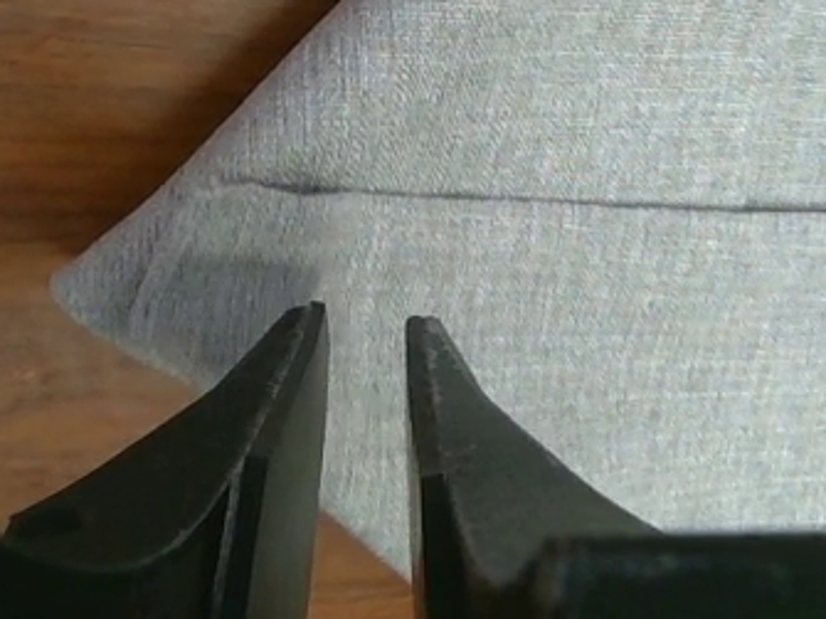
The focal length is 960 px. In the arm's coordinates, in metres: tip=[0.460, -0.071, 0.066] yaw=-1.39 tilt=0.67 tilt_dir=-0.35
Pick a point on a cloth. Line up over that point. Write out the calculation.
Cloth: pixel (797, 67)
Where the gripper would land: (307, 264)
Gap right in the image ~ 0.122 m
Gap up in the image ~ 0.028 m
Image right, in the arm's axes = (cos(yaw), sin(yaw)) = (cos(-1.39), sin(-1.39)) = (0.180, -0.984)
Image up, in the arm's axes = (-sin(yaw), cos(yaw)) = (0.984, 0.180)
Move = gap right * image right + gap up * image up = 0.122 * (0.180, -0.984) + 0.028 * (0.984, 0.180) = (0.050, -0.115) m
Target = tip + move = (0.460, -0.071) + (0.050, -0.115) = (0.510, -0.186) m
Length of the move = sqrt(0.050**2 + (-0.115)**2) = 0.125 m
Lined up before moving (within 0.02 m)? 0.125 >= 0.02, so no
